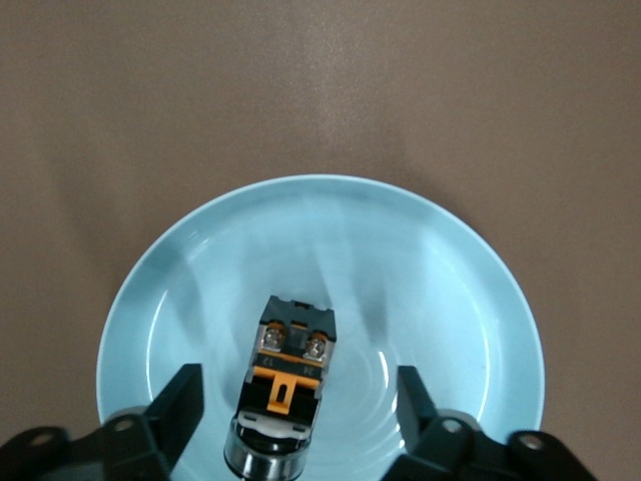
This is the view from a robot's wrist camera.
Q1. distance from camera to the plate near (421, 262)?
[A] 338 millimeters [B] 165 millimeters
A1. B

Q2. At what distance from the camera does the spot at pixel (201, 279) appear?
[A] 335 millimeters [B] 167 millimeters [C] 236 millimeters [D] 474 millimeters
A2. B

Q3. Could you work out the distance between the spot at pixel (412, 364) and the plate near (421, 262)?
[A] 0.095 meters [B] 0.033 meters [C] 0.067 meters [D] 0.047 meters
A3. D

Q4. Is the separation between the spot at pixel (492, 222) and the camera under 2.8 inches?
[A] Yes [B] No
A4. B

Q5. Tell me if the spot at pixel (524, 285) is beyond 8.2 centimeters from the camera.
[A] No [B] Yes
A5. B

